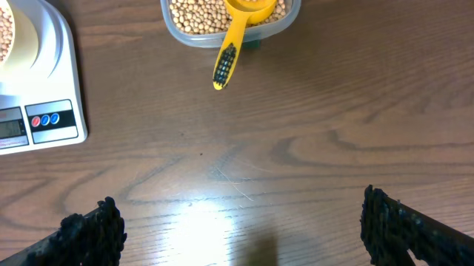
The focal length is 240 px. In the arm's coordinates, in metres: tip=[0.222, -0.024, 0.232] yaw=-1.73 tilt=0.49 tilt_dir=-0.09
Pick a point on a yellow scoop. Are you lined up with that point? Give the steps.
Yellow scoop: at (249, 12)
Spot straight below the gripper: (242, 168)
Offset right in the image ≈ 0.009 m
Offset up in the image ≈ 0.179 m
Image right, in the arm's axes = (cos(yaw), sin(yaw)) = (cos(-1.73), sin(-1.73)) = (-0.159, -0.987)
Image up, in the arm's axes = (-sin(yaw), cos(yaw)) = (0.987, -0.159)
Move = offset right × image right + offset up × image up = 0.009 × (-0.159, -0.987) + 0.179 × (0.987, -0.159) = (0.175, -0.037) m
New position = tip + move = (0.222, -0.024) + (0.175, -0.037) = (0.397, -0.061) m
Length of the move = √(0.175² + (-0.037)²) = 0.179 m
Lined up (within 0.02 m)? 0.179 ≥ 0.02, so no
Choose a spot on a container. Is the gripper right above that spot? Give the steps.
Container: at (206, 41)
Spot straight below the gripper: (242, 168)
Offset right in the image ≈ -0.040 m
Offset up in the image ≈ 0.149 m
Image right, in the arm's axes = (cos(yaw), sin(yaw)) = (cos(-1.73), sin(-1.73)) = (-0.159, -0.987)
Image up, in the arm's axes = (-sin(yaw), cos(yaw)) = (0.987, -0.159)
Move = offset right × image right + offset up × image up = -0.040 × (-0.159, -0.987) + 0.149 × (0.987, -0.159) = (0.153, 0.016) m
New position = tip + move = (0.222, -0.024) + (0.153, 0.016) = (0.375, -0.008) m
Length of the move = √(0.153² + 0.016²) = 0.154 m
Lined up (within 0.02 m)? 0.154 ≥ 0.02, so no
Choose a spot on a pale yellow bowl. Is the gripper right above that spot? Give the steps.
Pale yellow bowl: at (20, 58)
Spot straight below the gripper: (242, 168)
Offset right in the image ≈ -0.261 m
Offset up in the image ≈ 0.132 m
Image right, in the arm's axes = (cos(yaw), sin(yaw)) = (cos(-1.73), sin(-1.73)) = (-0.159, -0.987)
Image up, in the arm's axes = (-sin(yaw), cos(yaw)) = (0.987, -0.159)
Move = offset right × image right + offset up × image up = -0.261 × (-0.159, -0.987) + 0.132 × (0.987, -0.159) = (0.172, 0.237) m
New position = tip + move = (0.222, -0.024) + (0.172, 0.237) = (0.394, 0.213) m
Length of the move = √(0.172² + 0.237²) = 0.293 m
Lined up (within 0.02 m)? 0.293 ≥ 0.02, so no
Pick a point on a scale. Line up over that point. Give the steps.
Scale: at (41, 117)
Spot straight below the gripper: (242, 168)
Offset right in the image ≈ -0.276 m
Offset up in the image ≈ 0.069 m
Image right, in the arm's axes = (cos(yaw), sin(yaw)) = (cos(-1.73), sin(-1.73)) = (-0.159, -0.987)
Image up, in the arm's axes = (-sin(yaw), cos(yaw)) = (0.987, -0.159)
Move = offset right × image right + offset up × image up = -0.276 × (-0.159, -0.987) + 0.069 × (0.987, -0.159) = (0.112, 0.261) m
New position = tip + move = (0.222, -0.024) + (0.112, 0.261) = (0.334, 0.237) m
Length of the move = √(0.112² + 0.261²) = 0.284 m
Lined up before the move (within 0.02 m)? 0.284 ≥ 0.02, so no
